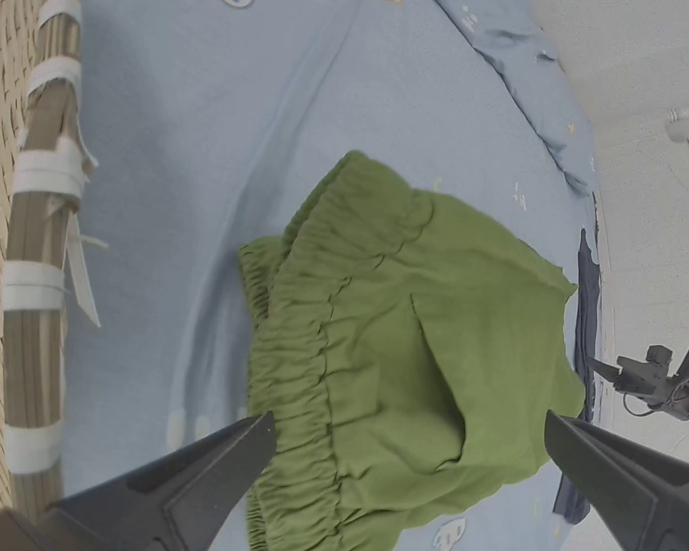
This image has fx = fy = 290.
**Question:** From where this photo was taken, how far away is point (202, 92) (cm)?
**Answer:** 13.2cm

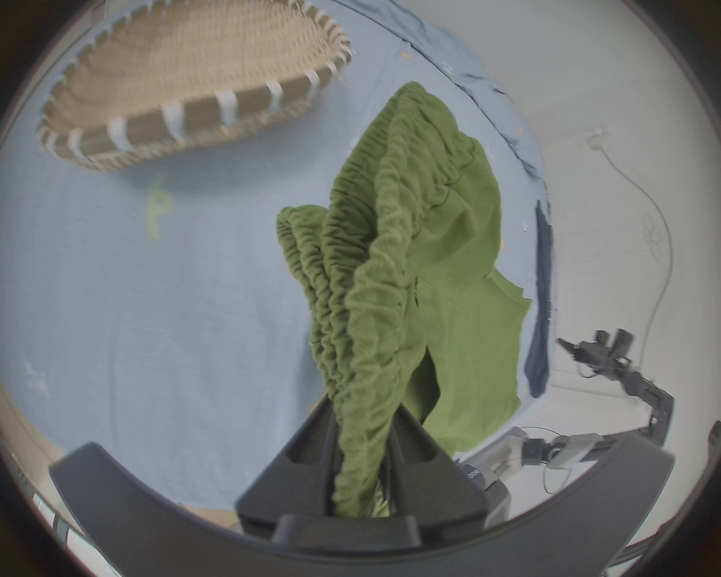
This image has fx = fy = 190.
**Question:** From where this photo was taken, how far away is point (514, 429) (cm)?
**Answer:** 41.4cm

